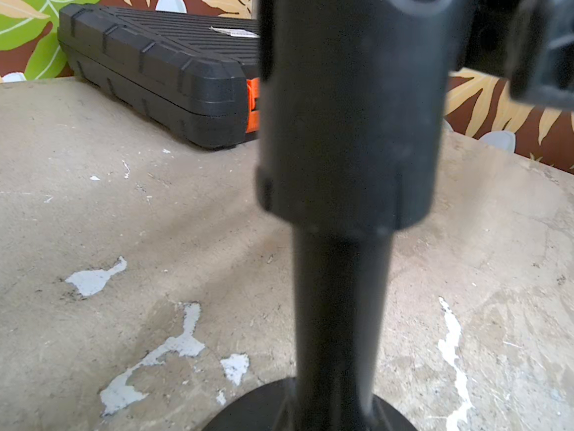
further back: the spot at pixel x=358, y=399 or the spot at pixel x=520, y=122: The spot at pixel x=520, y=122.
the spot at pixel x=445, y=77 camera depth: 0.04 m.
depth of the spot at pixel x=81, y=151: 0.32 m.
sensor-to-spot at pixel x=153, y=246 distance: 0.23 m.
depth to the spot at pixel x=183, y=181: 0.30 m.
